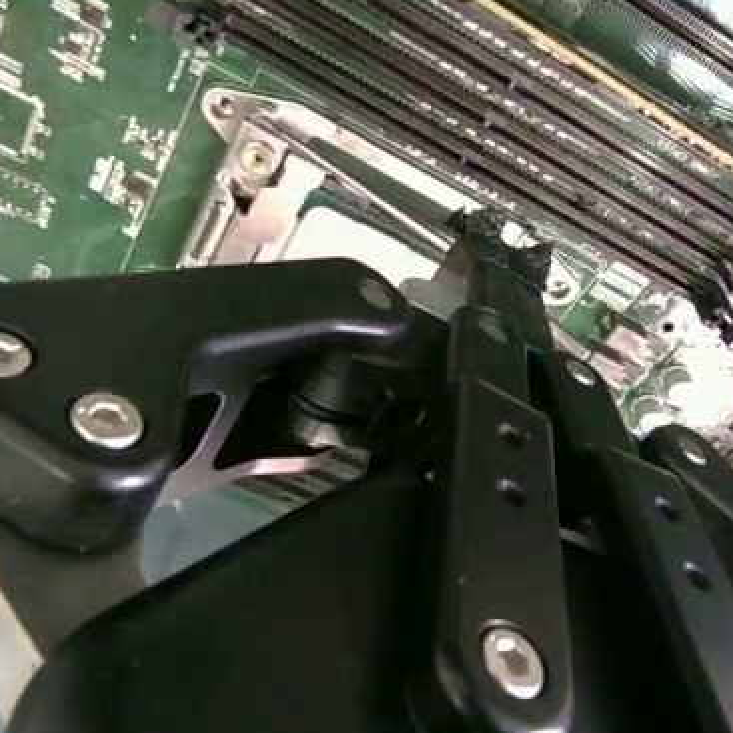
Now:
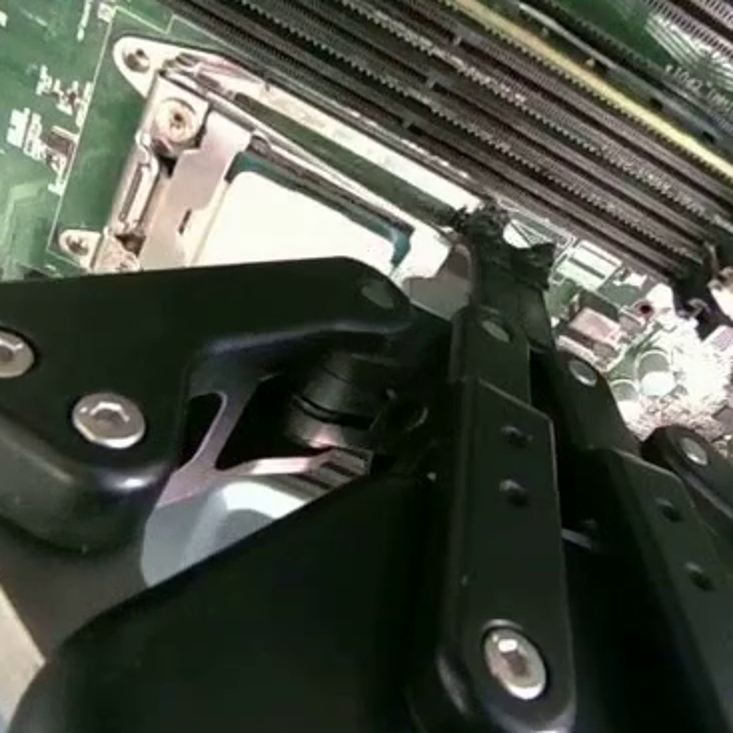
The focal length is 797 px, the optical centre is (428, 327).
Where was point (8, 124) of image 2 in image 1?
[92, 171]
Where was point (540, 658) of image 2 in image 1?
on the gripper
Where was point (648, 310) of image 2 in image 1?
[670, 327]
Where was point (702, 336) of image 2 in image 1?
[726, 342]
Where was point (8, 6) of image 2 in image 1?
[108, 63]
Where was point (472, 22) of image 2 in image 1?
[524, 69]
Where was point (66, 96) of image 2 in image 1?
[151, 143]
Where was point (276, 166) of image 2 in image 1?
[343, 202]
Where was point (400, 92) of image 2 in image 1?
[457, 133]
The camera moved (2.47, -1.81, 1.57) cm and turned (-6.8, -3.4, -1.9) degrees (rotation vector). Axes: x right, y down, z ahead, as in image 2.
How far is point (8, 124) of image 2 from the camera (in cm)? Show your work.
In image 1: (92, 171)
Lens distortion: small
With the camera's turn undone = (92, 171) rotated by (6.8, 3.4, 1.9) degrees = (144, 64)
Parallax in x = 144 - 8 = 136 px
Pixels from centre = 144 - 428 = -284 px
Depth = (focal length * move right - pixels from centre * move ahead) / parallax = (797 * 2.47 - (-284) * 1.57) / 136 = (1968.59 - (-445.88)) / 136 = 2414.47 / 136 = 17.8 cm
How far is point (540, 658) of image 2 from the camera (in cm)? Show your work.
In image 1: it moves with the camera, so can't triangulate
Depth by eye ~ 6.4 cm
